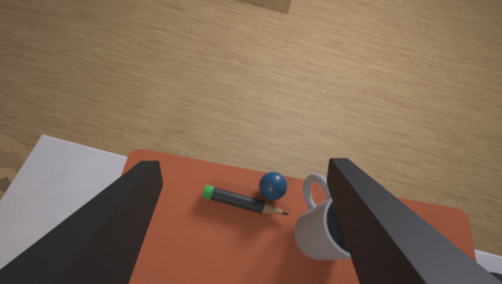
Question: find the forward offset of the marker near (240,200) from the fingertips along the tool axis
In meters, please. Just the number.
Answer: 0.196

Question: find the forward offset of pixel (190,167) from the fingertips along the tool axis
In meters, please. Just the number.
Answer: 0.242

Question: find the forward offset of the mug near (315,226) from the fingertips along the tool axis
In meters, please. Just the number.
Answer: 0.125

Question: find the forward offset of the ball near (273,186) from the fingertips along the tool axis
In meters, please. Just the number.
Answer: 0.199

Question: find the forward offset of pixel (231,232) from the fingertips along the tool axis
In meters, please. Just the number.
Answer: 0.177

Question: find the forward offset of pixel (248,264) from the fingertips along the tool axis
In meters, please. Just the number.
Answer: 0.148

